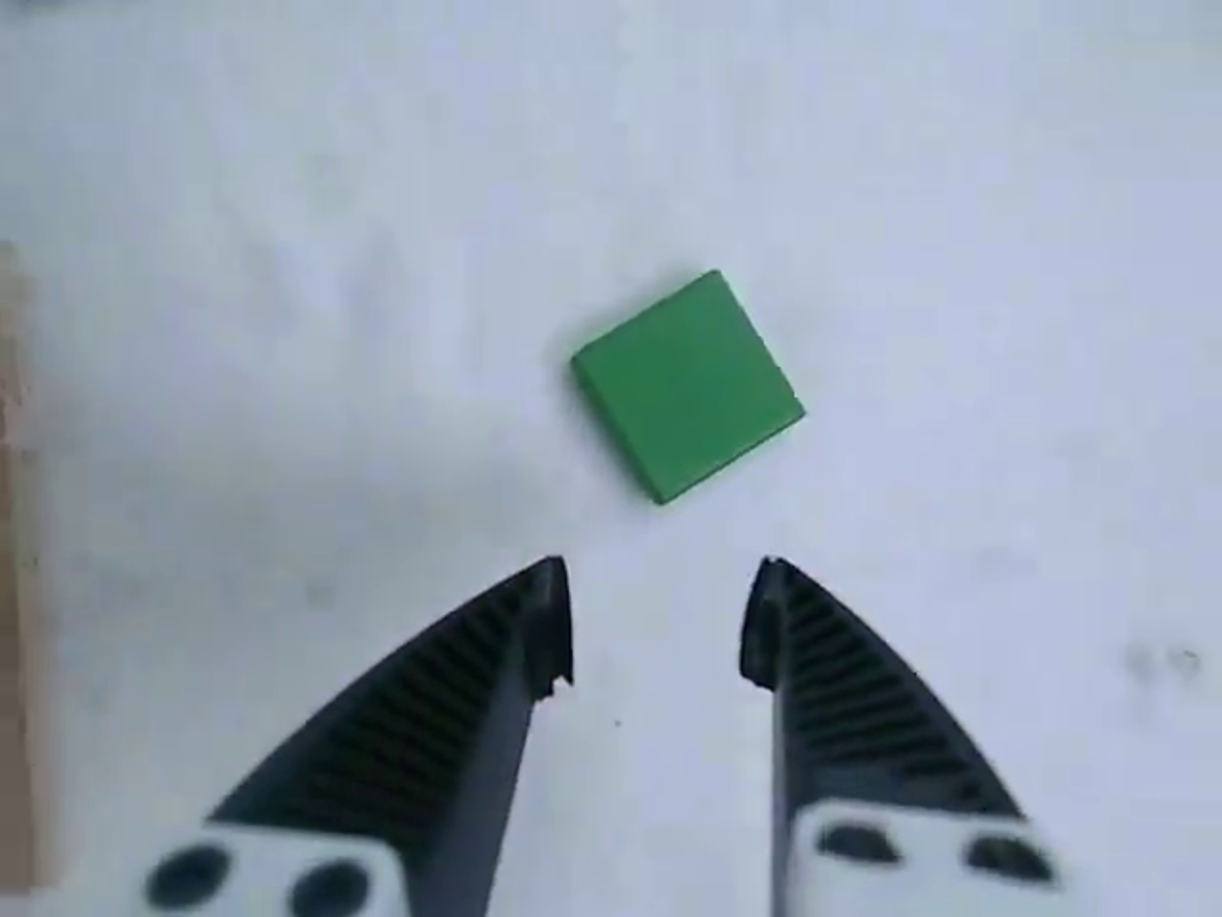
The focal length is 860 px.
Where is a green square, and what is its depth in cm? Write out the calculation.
Position in the image: (688, 386)
Edge pixels: (609, 434), (761, 339)
Apparent size = √((761 - 609)² + (434 - 339)²) = 179 px
True size ≈ 3.6 cm
Depth = focal length × true size / apparent size = 860 × 3.6 / 179 = 17.3 cm
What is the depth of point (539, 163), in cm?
17.8
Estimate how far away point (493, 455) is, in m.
0.176
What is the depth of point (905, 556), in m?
0.186
